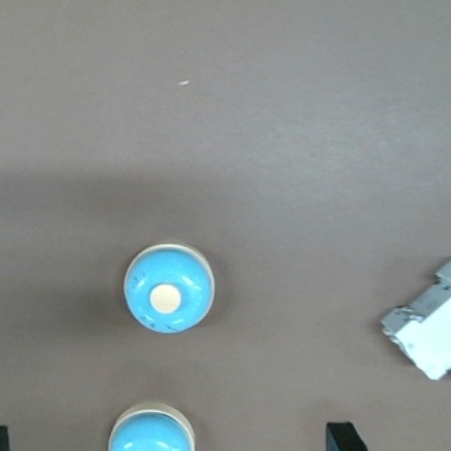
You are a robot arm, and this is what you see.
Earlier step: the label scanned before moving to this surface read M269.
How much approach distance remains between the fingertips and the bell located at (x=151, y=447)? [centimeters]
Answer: About 19.4 cm, forward only.
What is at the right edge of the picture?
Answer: A white and grey plastic device, partly cut off
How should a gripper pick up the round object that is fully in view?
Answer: Gently, by opposite sides of its rim
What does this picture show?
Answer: A plain grey-brown surface seen from above, with two round blue objects with pale rims, a white and grey device at the right edge, and dark gripper tips at the bottom.
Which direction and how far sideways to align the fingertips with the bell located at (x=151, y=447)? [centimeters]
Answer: Probably 2.3 cm left.
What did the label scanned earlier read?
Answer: M269
